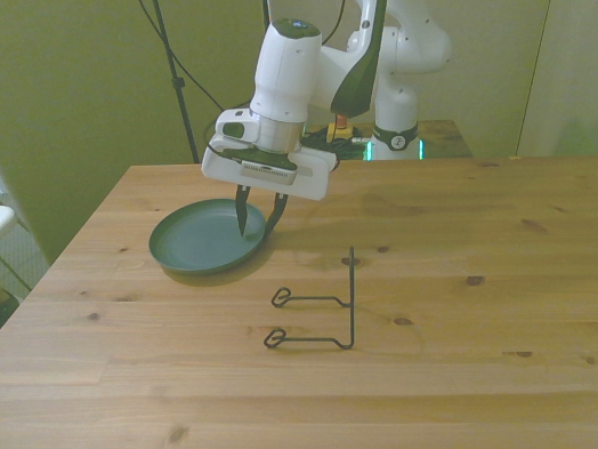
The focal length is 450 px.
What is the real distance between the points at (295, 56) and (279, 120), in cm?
9.1
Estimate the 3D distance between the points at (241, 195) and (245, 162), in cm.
6.2
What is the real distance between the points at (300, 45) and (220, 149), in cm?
19.9
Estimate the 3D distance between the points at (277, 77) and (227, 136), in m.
0.118
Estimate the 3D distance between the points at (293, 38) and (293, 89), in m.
0.067
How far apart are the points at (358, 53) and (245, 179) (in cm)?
26.4
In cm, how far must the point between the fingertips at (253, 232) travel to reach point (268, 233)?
2.9
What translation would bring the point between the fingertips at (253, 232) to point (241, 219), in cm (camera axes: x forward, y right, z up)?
-2.4, -1.7, 2.3
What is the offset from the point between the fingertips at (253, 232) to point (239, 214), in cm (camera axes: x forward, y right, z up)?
-2.9, -2.0, 3.3
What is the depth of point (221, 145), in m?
0.672
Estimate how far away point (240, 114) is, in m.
0.672
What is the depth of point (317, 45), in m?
0.615
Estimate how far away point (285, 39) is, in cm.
59.1
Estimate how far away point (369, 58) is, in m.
0.686
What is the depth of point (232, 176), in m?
0.697
